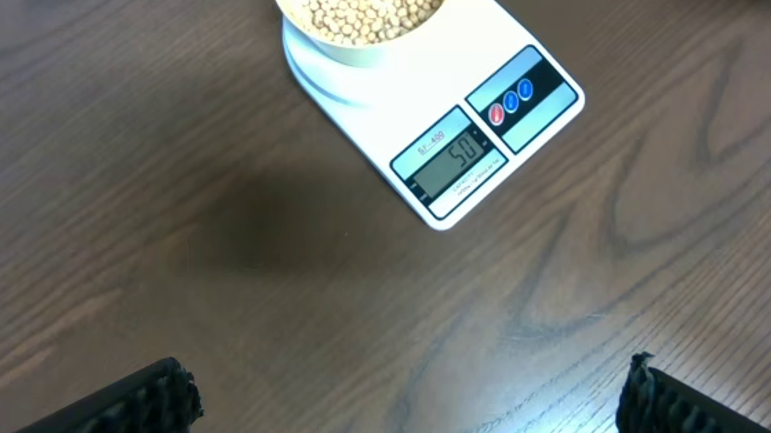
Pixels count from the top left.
**Question:** how much left or right till im lined up with the scale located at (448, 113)
a) left 2.7cm
b) right 2.7cm
**Answer:** b) right 2.7cm

**Question:** How far is the pale yellow bowl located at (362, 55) from my fingertips?
a) 23.7cm
b) 13.4cm
c) 42.1cm
**Answer:** a) 23.7cm

**Question:** What distance along the pointing axis separates the jaws from the scale?
a) 13.8cm
b) 7.5cm
c) 4.1cm
d) 25.5cm
**Answer:** d) 25.5cm

